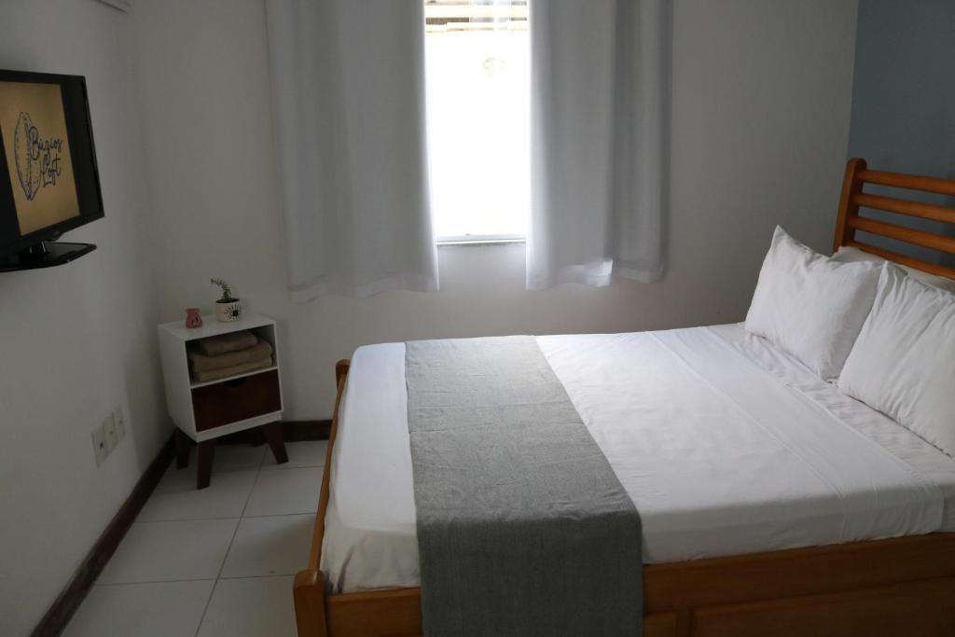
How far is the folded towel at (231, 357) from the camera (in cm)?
324.6
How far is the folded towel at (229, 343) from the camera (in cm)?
327.5
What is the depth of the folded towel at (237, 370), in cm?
325.0
